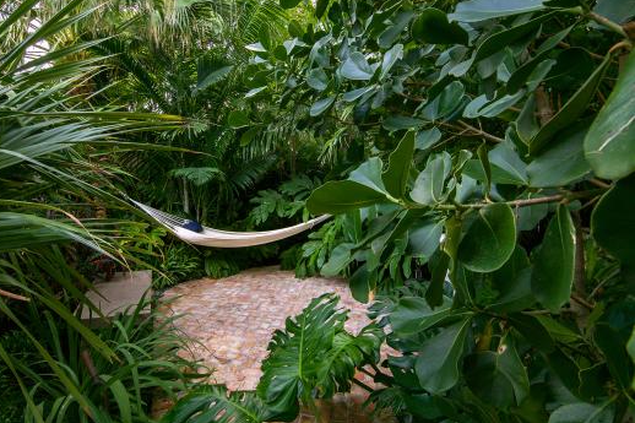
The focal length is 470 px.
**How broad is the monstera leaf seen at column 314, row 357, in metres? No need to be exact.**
0.3

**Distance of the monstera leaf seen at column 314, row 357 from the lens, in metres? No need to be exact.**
1.7

